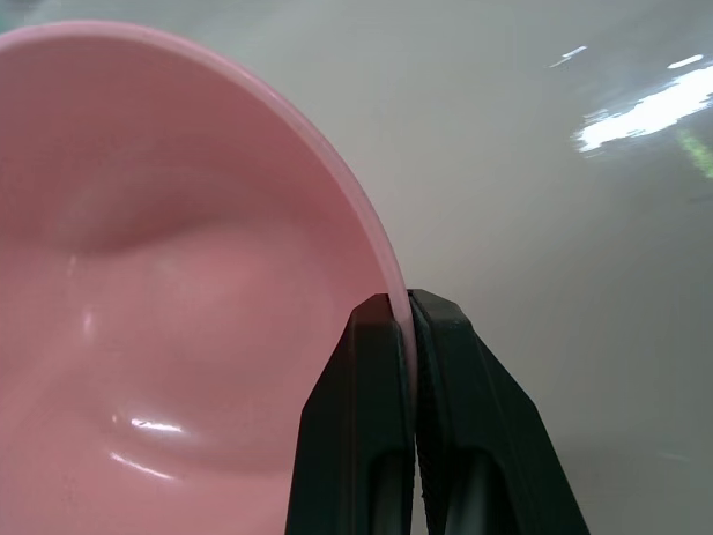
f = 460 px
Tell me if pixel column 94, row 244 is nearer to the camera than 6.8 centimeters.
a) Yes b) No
b) No
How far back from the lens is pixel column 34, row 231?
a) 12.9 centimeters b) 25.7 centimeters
a) 12.9 centimeters
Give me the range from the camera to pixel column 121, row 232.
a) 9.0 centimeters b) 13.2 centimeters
b) 13.2 centimeters
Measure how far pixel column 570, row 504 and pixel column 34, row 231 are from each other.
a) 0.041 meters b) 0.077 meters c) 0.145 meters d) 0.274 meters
c) 0.145 meters
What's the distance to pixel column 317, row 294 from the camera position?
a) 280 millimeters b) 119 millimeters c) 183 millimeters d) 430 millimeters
b) 119 millimeters
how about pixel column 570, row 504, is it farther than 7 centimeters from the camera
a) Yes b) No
b) No
